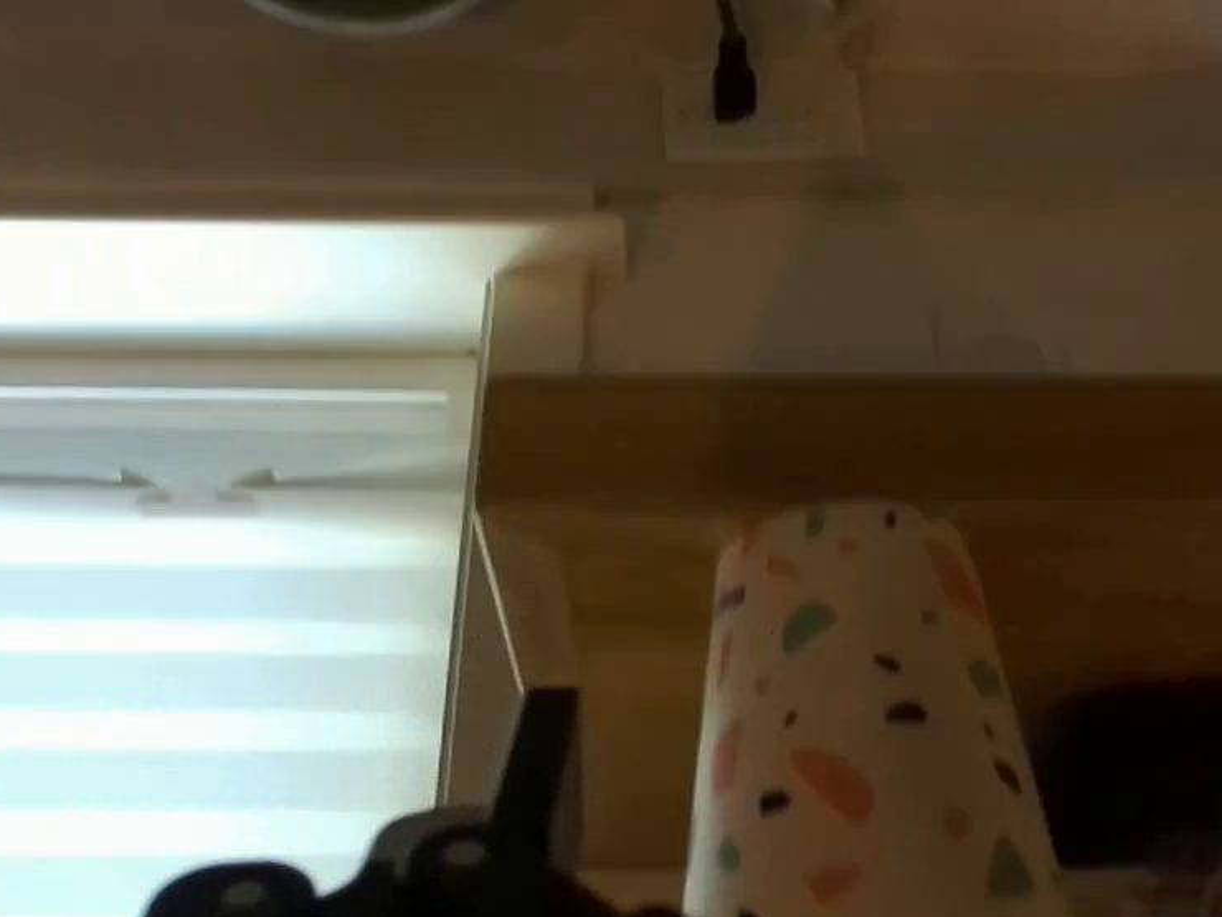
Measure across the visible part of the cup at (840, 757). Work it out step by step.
Physical span ≈ 6.6 cm
Endpoints: (697, 762), (1024, 751)
Span in pixels = √((1024 − 697)² + (762 − 751)²) = 327 px
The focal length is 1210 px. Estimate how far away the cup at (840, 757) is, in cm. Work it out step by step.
Distance = focal length × physical span ÷ span in pixels = 1210 × 6.6 ÷ 327 = 24.4 cm
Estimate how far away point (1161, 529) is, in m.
0.282
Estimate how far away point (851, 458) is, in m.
0.275
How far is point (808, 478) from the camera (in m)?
0.273
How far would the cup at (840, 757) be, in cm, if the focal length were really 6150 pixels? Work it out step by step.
Distance = focal length × physical span ÷ span in pixels = 6150 × 6.6 ÷ 327 = 124.1 cm
